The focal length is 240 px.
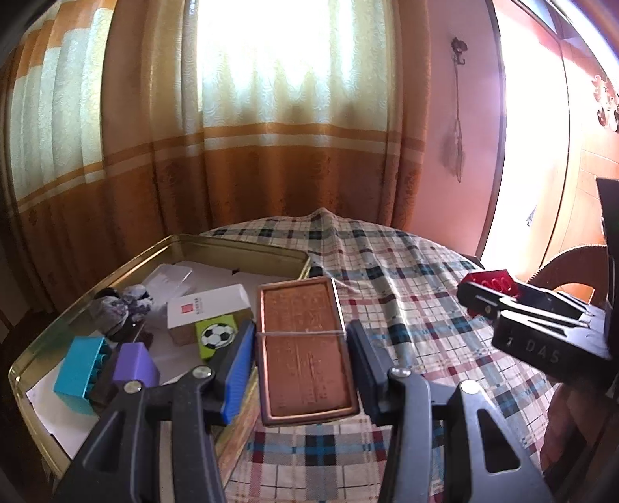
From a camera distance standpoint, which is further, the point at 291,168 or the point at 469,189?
the point at 469,189

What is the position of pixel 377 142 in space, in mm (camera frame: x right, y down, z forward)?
(191, -303, 604)

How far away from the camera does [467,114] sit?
65.4 cm

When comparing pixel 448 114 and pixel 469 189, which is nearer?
pixel 448 114

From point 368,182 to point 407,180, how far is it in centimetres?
11.4

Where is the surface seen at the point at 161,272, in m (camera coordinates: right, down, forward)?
(-0.169, 0.023, 0.237)

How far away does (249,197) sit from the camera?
67.2cm

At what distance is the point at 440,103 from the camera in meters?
0.637

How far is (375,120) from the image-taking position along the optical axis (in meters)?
0.583

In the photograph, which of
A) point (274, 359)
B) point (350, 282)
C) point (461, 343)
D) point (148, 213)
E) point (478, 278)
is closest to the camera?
point (274, 359)

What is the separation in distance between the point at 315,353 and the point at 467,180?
0.973m

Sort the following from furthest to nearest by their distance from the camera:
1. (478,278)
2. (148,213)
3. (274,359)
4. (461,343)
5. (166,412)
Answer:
(148,213) > (461,343) > (478,278) > (274,359) > (166,412)

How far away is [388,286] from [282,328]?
20.1 centimetres

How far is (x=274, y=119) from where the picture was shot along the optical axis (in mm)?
558

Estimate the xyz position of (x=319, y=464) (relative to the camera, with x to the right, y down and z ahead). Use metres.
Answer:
(0.008, 0.137, 0.111)

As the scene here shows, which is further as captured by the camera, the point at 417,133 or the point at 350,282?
the point at 417,133

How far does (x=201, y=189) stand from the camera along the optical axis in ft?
2.052

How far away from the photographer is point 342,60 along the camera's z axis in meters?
0.543

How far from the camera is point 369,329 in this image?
0.737ft

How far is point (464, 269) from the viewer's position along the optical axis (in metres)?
0.307

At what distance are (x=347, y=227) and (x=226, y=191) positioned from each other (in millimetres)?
397

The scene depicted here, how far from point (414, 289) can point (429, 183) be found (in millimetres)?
646

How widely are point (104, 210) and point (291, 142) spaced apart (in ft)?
2.194
